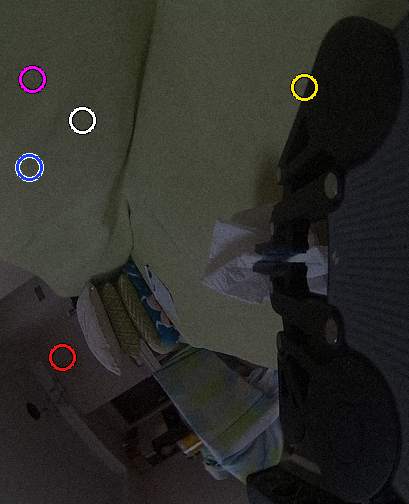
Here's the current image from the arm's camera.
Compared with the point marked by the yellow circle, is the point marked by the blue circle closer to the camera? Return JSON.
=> {"value": false}
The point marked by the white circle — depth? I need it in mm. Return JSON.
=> {"value_mm": 316}
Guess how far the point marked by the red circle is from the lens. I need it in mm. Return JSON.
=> {"value_mm": 3530}
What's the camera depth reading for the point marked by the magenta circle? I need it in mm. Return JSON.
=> {"value_mm": 189}
